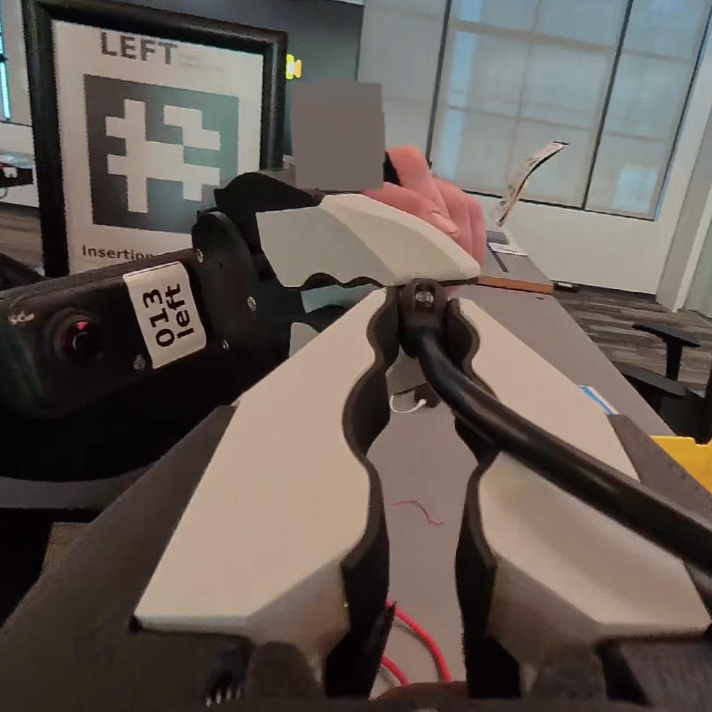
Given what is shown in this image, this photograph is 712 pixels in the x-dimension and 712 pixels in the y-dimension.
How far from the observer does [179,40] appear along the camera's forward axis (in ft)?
2.012

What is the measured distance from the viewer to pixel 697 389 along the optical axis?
312.3cm

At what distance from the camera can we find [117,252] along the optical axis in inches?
26.72

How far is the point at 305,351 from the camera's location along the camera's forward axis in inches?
4.37

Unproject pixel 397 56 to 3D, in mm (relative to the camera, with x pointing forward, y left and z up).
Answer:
(4922, -406, 2596)

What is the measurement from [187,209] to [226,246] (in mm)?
476

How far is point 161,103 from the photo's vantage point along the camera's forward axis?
2.075ft

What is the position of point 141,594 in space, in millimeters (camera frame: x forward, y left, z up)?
(70, 24, -27)

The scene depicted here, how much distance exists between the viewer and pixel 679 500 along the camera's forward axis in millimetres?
74

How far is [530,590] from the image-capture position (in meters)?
0.065

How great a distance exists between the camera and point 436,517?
0.673 metres

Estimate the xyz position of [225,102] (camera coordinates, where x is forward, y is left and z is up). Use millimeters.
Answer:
(636, 133, 274)

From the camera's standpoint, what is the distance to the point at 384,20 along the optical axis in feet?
15.864
